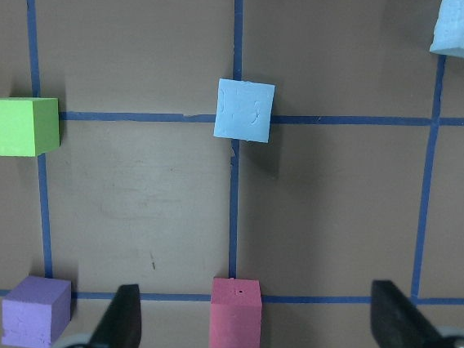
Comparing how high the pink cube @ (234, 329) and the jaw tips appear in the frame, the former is lower.
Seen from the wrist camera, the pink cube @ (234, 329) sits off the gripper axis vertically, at 17.5 cm down.
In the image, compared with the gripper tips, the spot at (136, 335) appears lower.
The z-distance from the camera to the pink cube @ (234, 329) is 43.9 cm.
